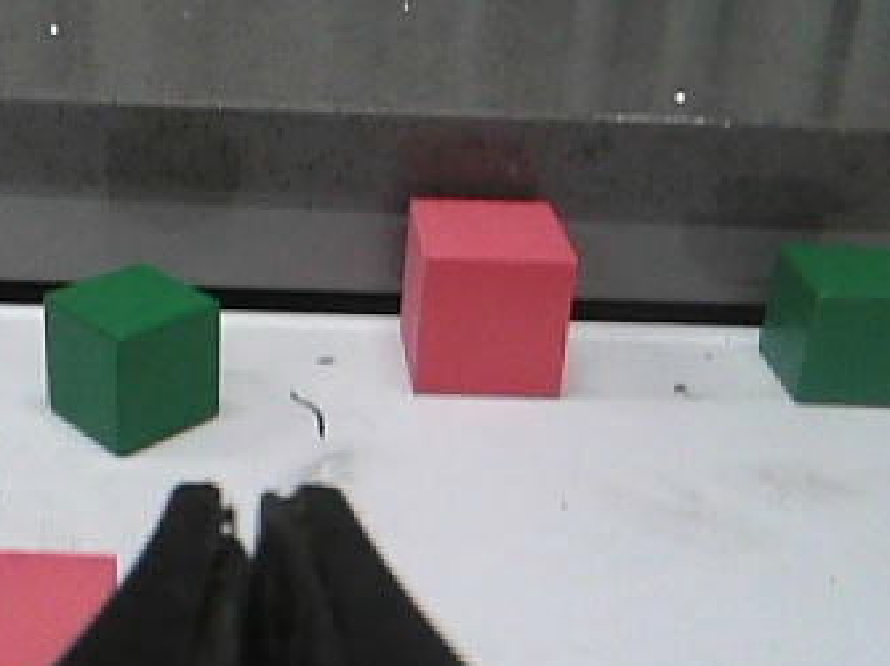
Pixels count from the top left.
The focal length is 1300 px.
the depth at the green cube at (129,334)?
45.7cm.

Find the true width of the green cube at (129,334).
6.3cm.

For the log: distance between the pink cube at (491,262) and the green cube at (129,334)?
14.2cm.

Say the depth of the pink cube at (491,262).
49.7cm.

